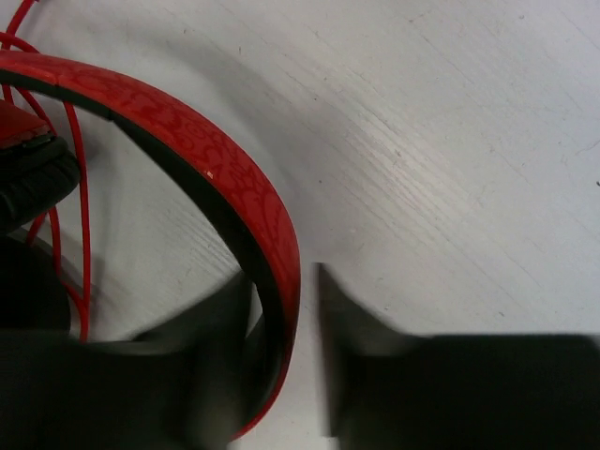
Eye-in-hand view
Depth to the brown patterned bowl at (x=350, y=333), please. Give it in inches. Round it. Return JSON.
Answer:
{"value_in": null}
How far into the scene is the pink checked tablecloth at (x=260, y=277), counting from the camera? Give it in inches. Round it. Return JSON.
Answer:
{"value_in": null}
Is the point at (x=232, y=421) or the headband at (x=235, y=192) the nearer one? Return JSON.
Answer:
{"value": "headband at (x=235, y=192)"}
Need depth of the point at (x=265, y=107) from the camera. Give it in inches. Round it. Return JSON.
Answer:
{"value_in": 6}
